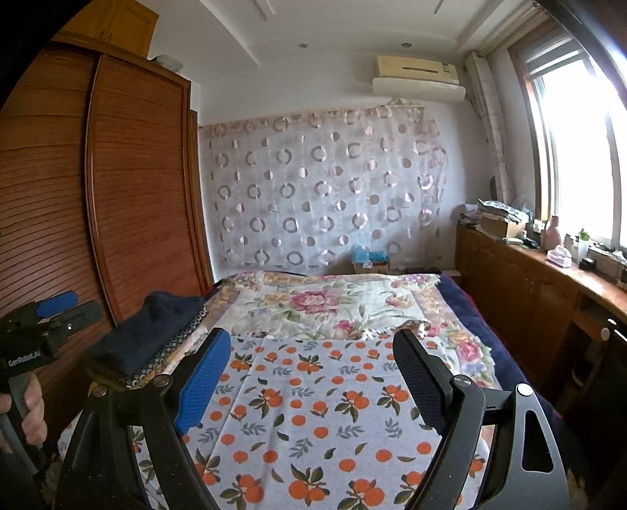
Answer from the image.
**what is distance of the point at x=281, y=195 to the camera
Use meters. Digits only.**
2.075

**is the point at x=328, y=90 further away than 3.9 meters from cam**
no

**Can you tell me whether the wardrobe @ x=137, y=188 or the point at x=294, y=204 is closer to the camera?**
wardrobe @ x=137, y=188

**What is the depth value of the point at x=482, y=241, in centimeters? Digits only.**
154.1

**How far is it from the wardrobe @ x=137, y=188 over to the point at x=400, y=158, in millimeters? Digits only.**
1906

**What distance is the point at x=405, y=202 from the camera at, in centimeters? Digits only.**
194.9

